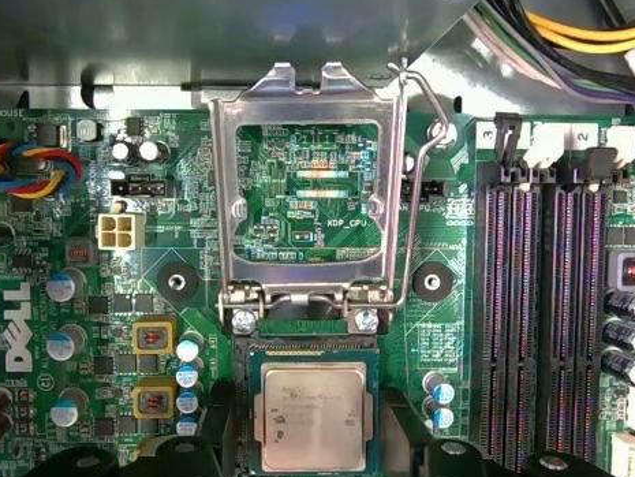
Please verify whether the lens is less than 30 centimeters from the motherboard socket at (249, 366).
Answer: yes
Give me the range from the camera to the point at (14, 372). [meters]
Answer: 0.15 meters
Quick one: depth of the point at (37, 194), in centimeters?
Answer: 15 centimeters
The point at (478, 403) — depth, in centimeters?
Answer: 16 centimeters
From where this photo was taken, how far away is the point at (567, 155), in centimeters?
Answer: 16 centimeters
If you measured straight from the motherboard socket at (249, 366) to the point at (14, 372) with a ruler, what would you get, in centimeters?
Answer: 7 centimeters
